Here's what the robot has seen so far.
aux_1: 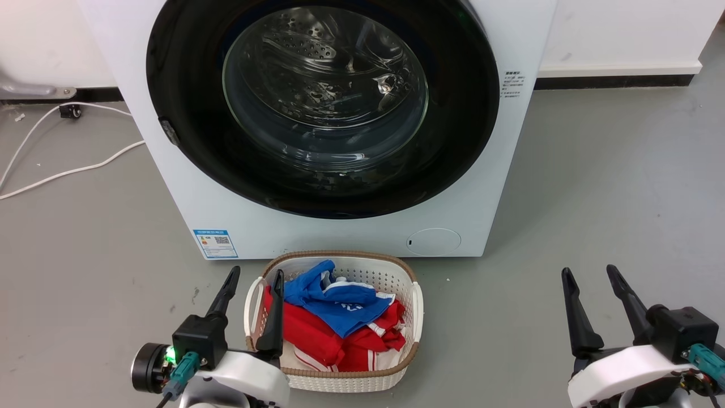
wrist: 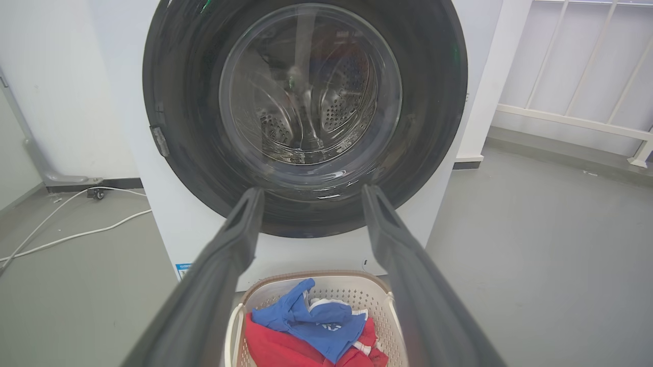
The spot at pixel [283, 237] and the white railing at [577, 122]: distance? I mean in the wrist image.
191 cm
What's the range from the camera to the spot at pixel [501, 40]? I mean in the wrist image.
101 cm
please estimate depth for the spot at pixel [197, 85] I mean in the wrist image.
37 cm
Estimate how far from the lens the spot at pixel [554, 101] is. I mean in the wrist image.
147 cm
